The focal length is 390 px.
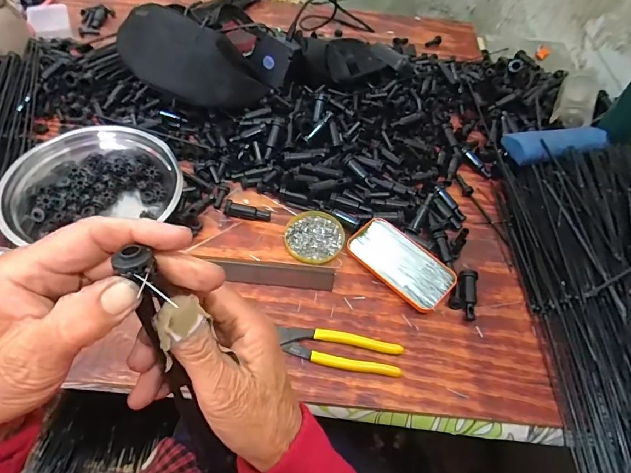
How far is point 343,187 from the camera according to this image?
60.5 cm

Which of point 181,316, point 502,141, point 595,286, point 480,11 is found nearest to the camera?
point 181,316

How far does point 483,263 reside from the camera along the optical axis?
0.57 m

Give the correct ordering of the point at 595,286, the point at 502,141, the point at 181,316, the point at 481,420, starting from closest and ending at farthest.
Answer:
the point at 181,316 < the point at 481,420 < the point at 595,286 < the point at 502,141

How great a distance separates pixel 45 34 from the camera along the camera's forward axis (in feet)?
2.62

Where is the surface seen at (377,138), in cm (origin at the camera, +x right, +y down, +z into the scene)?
(10.8, -17.1, 68.7)

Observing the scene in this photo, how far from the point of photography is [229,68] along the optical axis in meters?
0.64

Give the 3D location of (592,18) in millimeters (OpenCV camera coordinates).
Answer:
(618, -487, 877)

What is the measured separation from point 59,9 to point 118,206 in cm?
57.3

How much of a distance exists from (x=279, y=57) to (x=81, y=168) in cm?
36.1

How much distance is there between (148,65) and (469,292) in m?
0.59

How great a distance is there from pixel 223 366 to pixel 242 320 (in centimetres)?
3.0

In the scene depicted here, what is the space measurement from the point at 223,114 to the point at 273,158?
0.424 feet

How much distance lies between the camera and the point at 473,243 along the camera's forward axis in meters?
0.58

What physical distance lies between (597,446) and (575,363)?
9.1 cm

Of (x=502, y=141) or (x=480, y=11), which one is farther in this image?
(x=480, y=11)

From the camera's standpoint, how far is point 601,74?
816 mm

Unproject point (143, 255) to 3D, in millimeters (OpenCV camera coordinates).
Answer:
(-83, 9, 190)

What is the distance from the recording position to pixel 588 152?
619 mm

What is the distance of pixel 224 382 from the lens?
217mm

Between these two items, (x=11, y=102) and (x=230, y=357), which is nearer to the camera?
(x=230, y=357)

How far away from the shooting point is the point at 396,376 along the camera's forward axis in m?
0.46
